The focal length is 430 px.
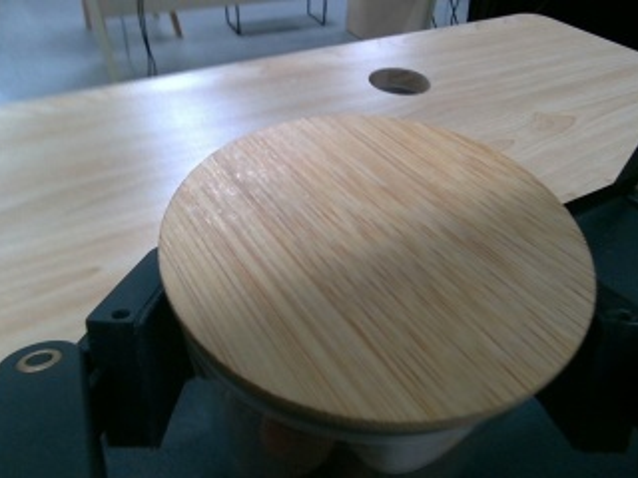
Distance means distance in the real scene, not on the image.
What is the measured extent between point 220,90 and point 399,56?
171mm

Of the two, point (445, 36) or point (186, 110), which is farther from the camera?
point (445, 36)

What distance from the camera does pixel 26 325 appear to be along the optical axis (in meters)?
0.16

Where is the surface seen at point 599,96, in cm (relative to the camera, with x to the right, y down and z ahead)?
(22.4, -11.4, 35.1)

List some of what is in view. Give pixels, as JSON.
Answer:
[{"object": "round bamboo lid", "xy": [377, 265]}]

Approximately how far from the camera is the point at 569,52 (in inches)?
16.46

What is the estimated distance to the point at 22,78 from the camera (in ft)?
5.34

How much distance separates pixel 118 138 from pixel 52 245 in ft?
0.29

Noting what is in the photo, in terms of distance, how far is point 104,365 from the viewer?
0.07m

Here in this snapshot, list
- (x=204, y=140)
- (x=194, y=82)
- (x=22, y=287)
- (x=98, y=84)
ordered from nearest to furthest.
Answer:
(x=22, y=287) → (x=204, y=140) → (x=194, y=82) → (x=98, y=84)

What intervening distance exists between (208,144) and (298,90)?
0.09 meters

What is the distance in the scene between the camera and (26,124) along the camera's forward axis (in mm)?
254

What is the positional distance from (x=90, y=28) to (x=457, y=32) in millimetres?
2138

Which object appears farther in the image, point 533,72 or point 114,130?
point 533,72

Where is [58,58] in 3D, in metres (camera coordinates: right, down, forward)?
(-1.090, -0.756, 1.770)

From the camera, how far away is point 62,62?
1743 millimetres

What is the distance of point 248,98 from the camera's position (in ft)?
0.98

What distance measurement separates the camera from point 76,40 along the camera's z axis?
191.0 centimetres
